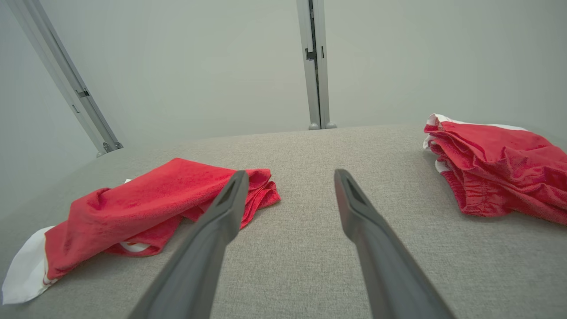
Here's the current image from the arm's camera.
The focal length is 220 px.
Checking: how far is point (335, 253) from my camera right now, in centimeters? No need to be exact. 22 cm
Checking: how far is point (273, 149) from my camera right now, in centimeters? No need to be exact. 43 cm
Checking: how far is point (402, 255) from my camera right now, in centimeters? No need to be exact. 6 cm
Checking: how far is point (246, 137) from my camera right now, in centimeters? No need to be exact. 51 cm
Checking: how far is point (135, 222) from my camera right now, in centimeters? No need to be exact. 23 cm
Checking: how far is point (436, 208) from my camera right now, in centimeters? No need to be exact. 25 cm
